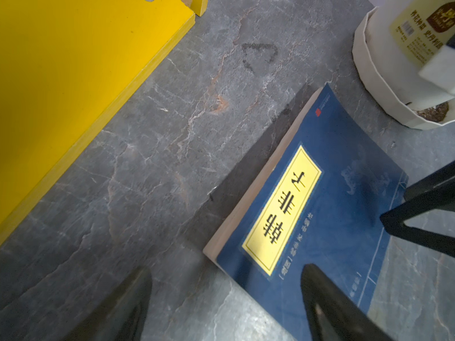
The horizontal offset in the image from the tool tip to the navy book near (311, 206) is 3 in to the right.
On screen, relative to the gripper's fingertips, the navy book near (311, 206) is higher.
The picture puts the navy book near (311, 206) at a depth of 6 in.
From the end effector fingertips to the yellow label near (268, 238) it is 2 in.
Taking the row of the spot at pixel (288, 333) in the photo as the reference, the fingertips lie above it.
